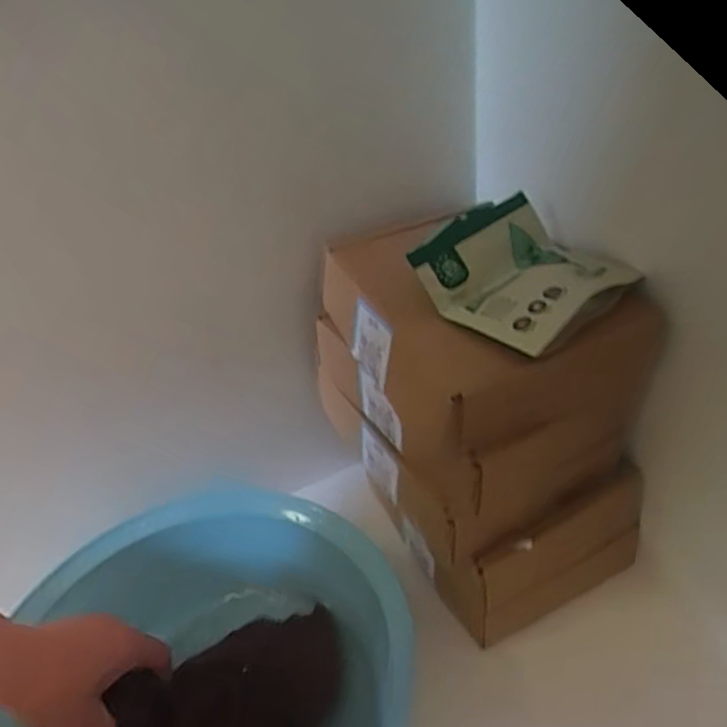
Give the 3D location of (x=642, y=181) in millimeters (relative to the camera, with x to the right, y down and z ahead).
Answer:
(256, -167, 578)

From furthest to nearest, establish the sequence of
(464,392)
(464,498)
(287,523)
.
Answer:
(287,523), (464,498), (464,392)

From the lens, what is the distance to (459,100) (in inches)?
18.16

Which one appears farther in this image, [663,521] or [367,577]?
[663,521]

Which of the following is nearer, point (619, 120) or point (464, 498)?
point (464, 498)

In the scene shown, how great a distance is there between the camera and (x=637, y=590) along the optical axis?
0.51 metres

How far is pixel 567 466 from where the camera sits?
1.427ft

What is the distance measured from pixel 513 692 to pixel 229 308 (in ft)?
1.51

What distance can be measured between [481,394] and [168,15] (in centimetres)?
27.1

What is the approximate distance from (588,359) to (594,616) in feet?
0.81

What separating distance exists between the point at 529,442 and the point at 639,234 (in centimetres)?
36.8

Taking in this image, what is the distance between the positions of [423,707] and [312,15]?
1.600 feet

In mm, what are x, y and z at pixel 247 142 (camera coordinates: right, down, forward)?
(-82, -156, 444)

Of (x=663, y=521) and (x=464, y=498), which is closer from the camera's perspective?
(x=464, y=498)

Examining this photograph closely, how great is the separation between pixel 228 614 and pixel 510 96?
1.533 feet

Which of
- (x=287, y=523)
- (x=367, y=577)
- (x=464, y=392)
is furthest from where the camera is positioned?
(x=287, y=523)

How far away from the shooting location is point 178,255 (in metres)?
0.63

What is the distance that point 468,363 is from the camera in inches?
14.41

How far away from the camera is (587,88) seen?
441 millimetres

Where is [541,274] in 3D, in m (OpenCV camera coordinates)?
(0.120, -0.060, 0.424)

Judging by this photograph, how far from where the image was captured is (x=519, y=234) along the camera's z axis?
455 millimetres

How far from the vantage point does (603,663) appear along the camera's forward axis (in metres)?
0.50

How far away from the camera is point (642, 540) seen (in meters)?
0.51
